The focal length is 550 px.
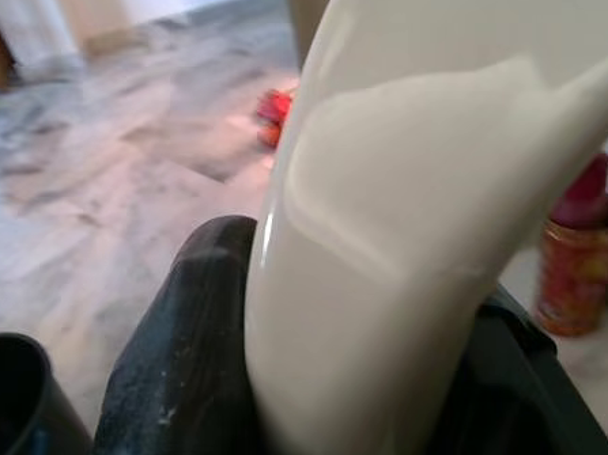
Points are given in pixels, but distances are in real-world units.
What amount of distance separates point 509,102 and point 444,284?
24 mm

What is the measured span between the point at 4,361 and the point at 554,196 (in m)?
0.959

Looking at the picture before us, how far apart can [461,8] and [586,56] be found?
0.016 m

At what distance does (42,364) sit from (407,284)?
82.0 centimetres

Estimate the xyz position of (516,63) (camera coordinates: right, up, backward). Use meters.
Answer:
(0.025, 0.019, -0.068)

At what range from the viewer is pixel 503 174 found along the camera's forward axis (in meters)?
0.068

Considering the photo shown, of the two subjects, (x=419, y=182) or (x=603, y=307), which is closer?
(x=419, y=182)

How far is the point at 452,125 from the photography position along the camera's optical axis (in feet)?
0.233

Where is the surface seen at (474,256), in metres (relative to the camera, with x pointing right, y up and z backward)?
(0.022, -0.004, -0.073)

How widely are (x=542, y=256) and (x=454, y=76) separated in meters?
0.937

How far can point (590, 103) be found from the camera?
6.5 cm

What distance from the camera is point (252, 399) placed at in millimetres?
69

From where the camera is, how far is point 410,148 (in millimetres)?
74

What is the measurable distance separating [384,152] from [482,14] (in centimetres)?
2.0

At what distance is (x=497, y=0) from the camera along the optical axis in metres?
0.070

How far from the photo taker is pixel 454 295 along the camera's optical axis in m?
0.076

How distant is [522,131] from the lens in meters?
0.067

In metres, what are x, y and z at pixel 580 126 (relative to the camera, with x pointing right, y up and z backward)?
(0.031, 0.011, -0.066)

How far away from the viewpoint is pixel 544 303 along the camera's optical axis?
96.4 centimetres
